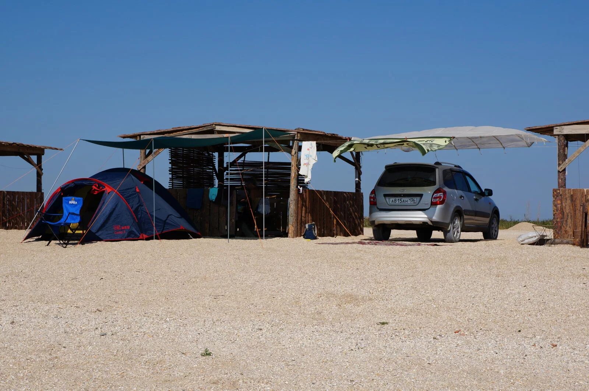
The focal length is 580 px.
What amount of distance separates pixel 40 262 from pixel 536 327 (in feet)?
26.9

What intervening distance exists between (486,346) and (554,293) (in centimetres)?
280

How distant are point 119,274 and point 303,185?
29.2 ft

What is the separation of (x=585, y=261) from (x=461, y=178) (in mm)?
4465

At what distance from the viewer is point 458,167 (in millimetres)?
13508

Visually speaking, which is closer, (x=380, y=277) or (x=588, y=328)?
(x=588, y=328)

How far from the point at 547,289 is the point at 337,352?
13.2 feet

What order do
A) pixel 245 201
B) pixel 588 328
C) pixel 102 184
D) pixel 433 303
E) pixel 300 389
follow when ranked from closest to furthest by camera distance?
pixel 300 389
pixel 588 328
pixel 433 303
pixel 102 184
pixel 245 201

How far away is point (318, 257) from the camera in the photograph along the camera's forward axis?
34.4 feet

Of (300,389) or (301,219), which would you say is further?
(301,219)

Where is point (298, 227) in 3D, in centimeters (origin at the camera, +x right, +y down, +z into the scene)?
(11, 84, 1528)

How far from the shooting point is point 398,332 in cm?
561

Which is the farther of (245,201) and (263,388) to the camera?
(245,201)

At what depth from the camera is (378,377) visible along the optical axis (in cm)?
415

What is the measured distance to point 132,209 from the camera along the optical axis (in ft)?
45.0

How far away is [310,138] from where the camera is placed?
1557cm

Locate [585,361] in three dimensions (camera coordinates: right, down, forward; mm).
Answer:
(2295, 1309, 4594)

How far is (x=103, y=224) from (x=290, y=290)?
7.28 metres

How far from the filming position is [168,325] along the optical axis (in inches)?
227

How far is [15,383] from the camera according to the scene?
3.97 meters

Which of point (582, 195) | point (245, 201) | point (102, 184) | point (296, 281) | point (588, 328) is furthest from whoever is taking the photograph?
point (245, 201)

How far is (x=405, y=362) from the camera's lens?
4.57 meters

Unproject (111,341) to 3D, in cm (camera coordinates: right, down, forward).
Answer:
(-162, 129, 516)
